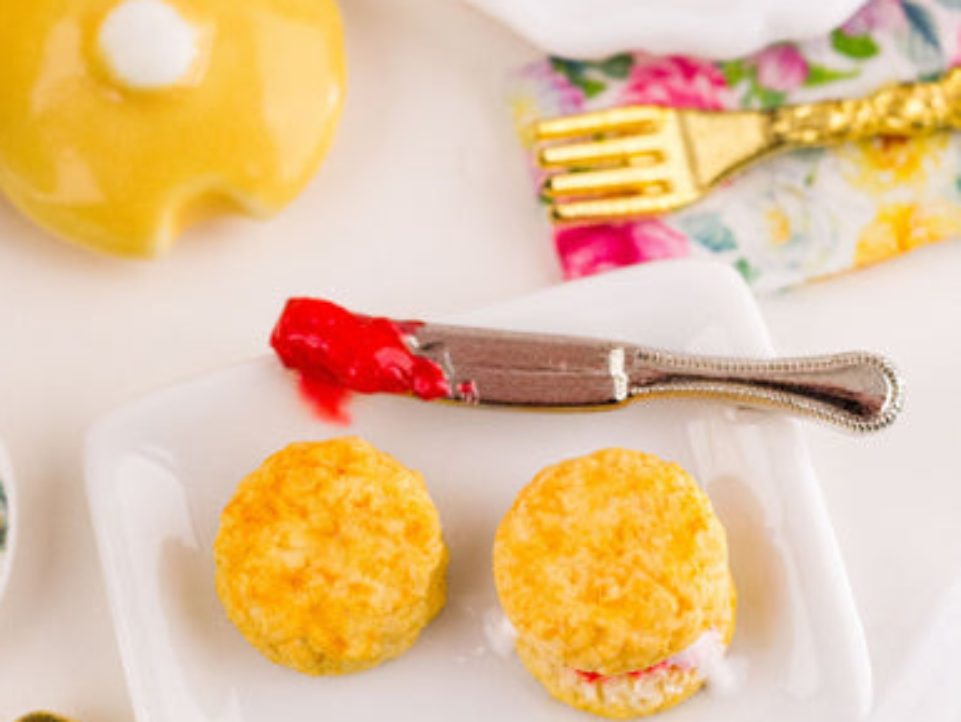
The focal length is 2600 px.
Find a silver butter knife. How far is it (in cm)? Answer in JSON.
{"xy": [562, 368], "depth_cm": 8.6}
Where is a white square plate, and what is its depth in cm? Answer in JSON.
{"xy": [455, 683], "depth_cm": 8.5}
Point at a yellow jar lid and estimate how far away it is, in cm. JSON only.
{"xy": [151, 68], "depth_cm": 8.9}
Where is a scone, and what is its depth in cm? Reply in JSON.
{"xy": [615, 583], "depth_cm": 8.1}
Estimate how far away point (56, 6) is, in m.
0.091
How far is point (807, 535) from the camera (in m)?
0.084
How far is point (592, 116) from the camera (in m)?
0.092
